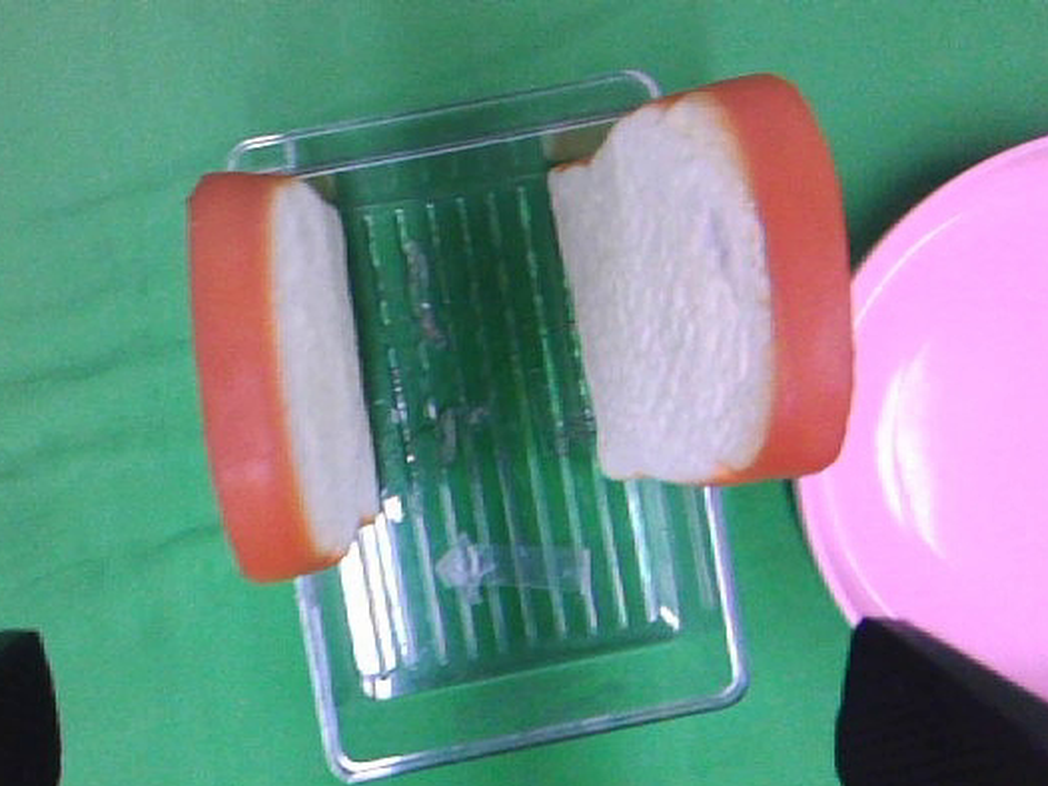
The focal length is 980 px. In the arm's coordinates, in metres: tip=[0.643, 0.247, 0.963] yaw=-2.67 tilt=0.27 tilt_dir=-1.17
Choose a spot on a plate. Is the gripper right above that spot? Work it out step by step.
Plate: pixel (945, 519)
Spot straight below the gripper: (421, 461)
Offset right in the image: about 0.188 m
Offset up in the image: about -0.017 m
Image right, in the arm's axes = (cos(yaw), sin(yaw)) = (cos(-2.67), sin(-2.67)) = (-0.891, -0.454)
Image up, in the arm's axes = (-sin(yaw), cos(yaw)) = (0.454, -0.891)
Move = offset right * image right + offset up * image up = 0.188 * (-0.891, -0.454) + (-0.017) * (0.454, -0.891) = (-0.175, -0.070) m
Target = tip + move = (0.643, 0.247) + (-0.175, -0.070) = (0.468, 0.177) m
Distance to move = sqrt((-0.175)^2 + (-0.070)^2) = 0.188 m
Lined up (within 0.02 m)? 0.188 >= 0.02, so no
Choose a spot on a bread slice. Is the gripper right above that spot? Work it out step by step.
Bread slice: pixel (701, 224)
Spot straight below the gripper: (421, 461)
Offset right in the image: about 0.065 m
Offset up in the image: about 0.071 m
Image right, in the arm's axes = (cos(yaw), sin(yaw)) = (cos(-2.67), sin(-2.67)) = (-0.891, -0.454)
Image up, in the arm's axes = (-sin(yaw), cos(yaw)) = (0.454, -0.891)
Move = offset right * image right + offset up * image up = 0.065 * (-0.891, -0.454) + 0.071 * (0.454, -0.891) = (-0.026, -0.093) m
Target = tip + move = (0.643, 0.247) + (-0.026, -0.093) = (0.617, 0.154) m
Distance to move = sqrt((-0.026)^2 + (-0.093)^2) = 0.097 m
Lined up (within 0.02 m)? 0.097 >= 0.02, so no
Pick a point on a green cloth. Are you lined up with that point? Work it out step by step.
Green cloth: pixel (8, 473)
Spot straight below the gripper: (421, 461)
Offset right in the image: about -0.145 m
Offset up in the image: about -0.007 m
Image right, in the arm's axes = (cos(yaw), sin(yaw)) = (cos(-2.67), sin(-2.67)) = (-0.891, -0.454)
Image up, in the arm's axes = (-sin(yaw), cos(yaw)) = (0.454, -0.891)
Move = offset right * image right + offset up * image up = -0.145 * (-0.891, -0.454) + (-0.007) * (0.454, -0.891) = (0.126, 0.072) m
Target = tip + move = (0.643, 0.247) + (0.126, 0.072) = (0.769, 0.319) m
Distance to move = sqrt(0.126^2 + 0.072^2) = 0.145 m
Lined up (within 0.02 m)? 0.145 >= 0.02, so no
